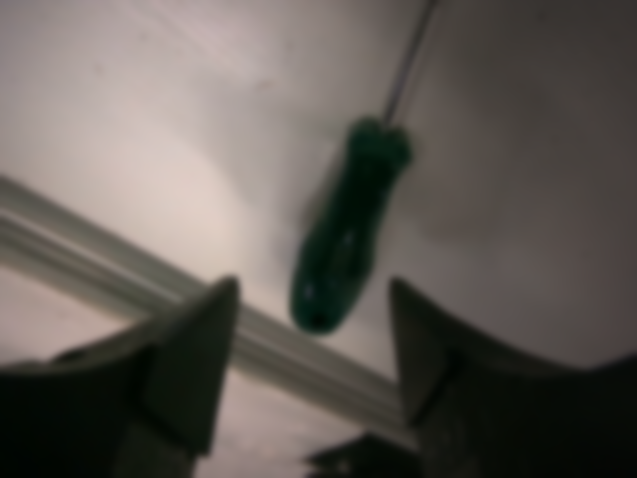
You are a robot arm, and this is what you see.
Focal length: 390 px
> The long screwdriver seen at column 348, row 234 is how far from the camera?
about 14.1 centimeters
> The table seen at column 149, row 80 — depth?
about 13.3 centimeters
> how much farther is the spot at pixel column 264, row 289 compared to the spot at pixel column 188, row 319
about 10.2 centimeters
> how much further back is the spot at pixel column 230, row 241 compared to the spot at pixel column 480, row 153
about 4.3 centimeters
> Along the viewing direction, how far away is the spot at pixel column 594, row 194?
about 14.4 centimeters
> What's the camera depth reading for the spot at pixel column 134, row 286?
about 21.4 centimeters
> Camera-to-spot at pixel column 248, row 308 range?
about 21.4 centimeters
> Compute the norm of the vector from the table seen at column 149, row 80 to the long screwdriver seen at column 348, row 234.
about 8.7 centimeters
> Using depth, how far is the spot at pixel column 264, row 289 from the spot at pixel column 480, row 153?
about 12.1 centimeters
